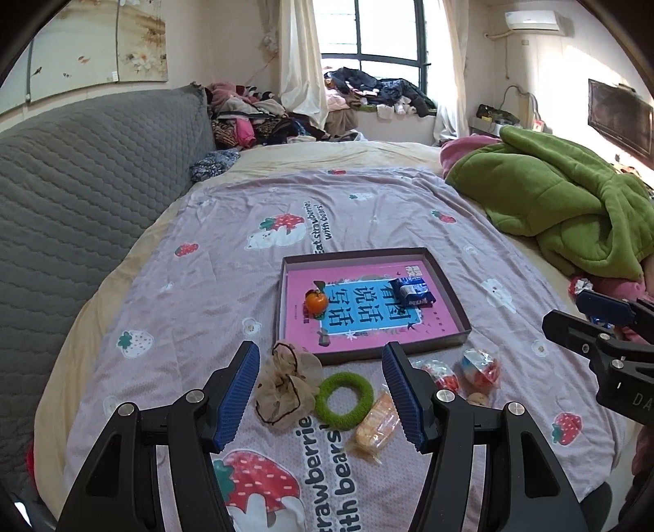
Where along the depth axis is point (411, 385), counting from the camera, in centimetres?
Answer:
8.3 cm.
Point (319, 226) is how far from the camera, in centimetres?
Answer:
That's 62.8 cm.
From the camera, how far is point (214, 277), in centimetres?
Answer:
49.7 cm from the camera.
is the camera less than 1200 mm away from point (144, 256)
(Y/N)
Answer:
Y.
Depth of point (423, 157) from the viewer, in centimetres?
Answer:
Looks like 117.4 cm.
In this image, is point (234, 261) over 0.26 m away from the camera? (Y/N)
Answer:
Y.
